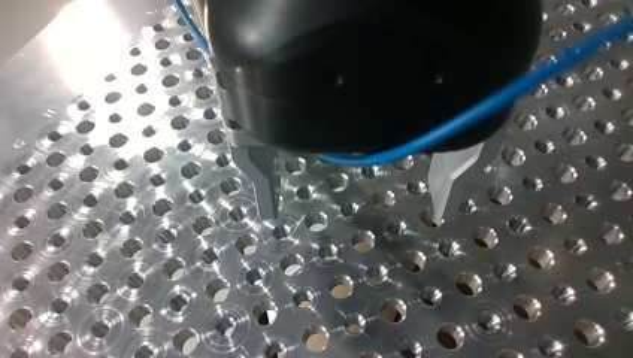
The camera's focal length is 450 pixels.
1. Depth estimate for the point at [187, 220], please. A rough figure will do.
7 in
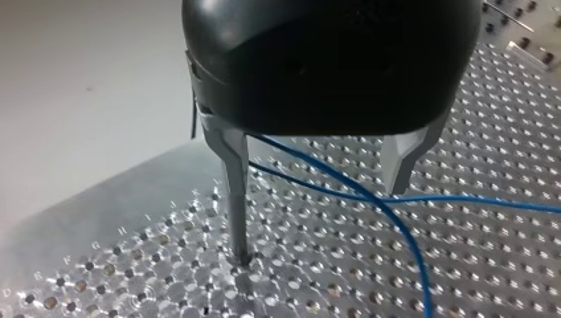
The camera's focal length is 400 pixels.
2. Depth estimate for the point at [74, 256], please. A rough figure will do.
11 in
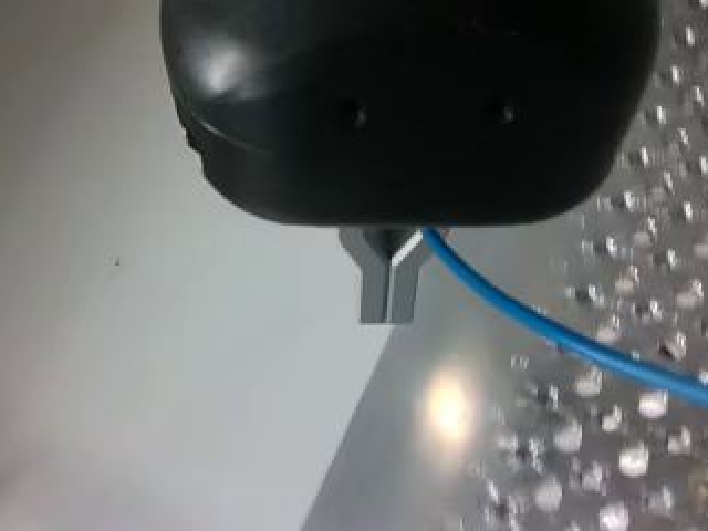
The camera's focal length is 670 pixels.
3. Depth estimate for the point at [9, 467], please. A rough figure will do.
45 in
